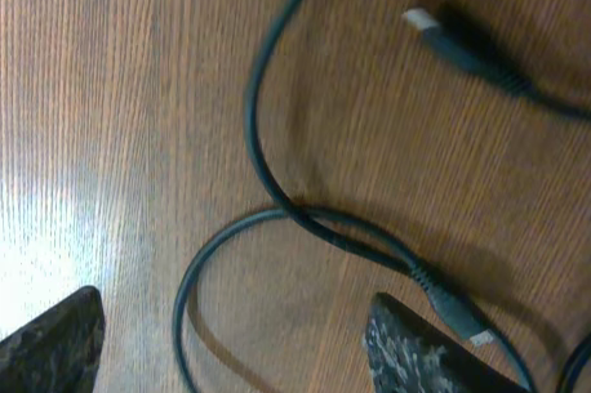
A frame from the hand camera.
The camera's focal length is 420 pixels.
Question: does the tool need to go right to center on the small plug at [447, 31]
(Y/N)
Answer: Y.

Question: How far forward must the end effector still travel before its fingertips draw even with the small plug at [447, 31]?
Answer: Roughly 91 millimeters.

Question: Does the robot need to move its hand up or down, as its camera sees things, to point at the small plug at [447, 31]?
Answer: In the picture, up.

